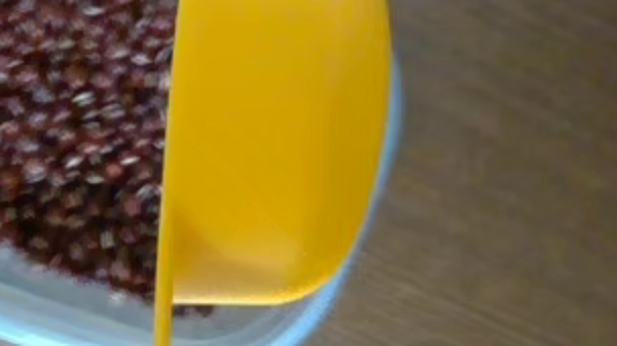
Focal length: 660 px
- distance camera to the point at <117, 55> (centimetres): 19.4
- camera depth of the point at <469, 123> (centimetres): 28.0
- depth of the point at <615, 283> (centimetres): 30.7
- distance from camera to the point at <216, 312> (centimetres): 19.8
- sensor-to-point at <530, 39> distance (centimetres): 28.8
- camera depth of the point at <495, 200> (centimetres): 28.5
- the point at <55, 182> depth from viewpoint (centimetres): 19.0
- the point at <615, 283> to the point at <117, 55> straight line (centimetres): 23.1
